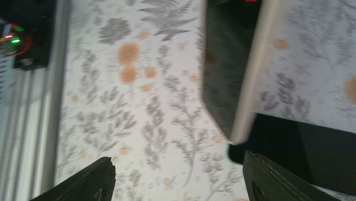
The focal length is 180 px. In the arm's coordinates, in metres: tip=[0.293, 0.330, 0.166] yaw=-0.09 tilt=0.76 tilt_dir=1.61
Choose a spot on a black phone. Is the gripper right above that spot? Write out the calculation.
Black phone: at (319, 155)
Where the gripper would land: (197, 161)
Error right in the picture ≈ 0.144 m
Error up in the picture ≈ 0.008 m
Picture right, in the arm's axes = (cos(yaw), sin(yaw)) = (cos(-0.09), sin(-0.09)) = (0.996, -0.090)
Picture up, in the arm's axes = (-sin(yaw), cos(yaw)) = (0.090, 0.996)
Move = error right × picture right + error up × picture up = 0.144 × (0.996, -0.090) + 0.008 × (0.090, 0.996) = (0.144, -0.005) m
Goal = tip + move = (0.293, 0.330) + (0.144, -0.005) = (0.437, 0.325) m
Length of the move = √(0.144² + (-0.005)²) = 0.144 m
Lined up (within 0.02 m)? 0.144 ≥ 0.02, so no
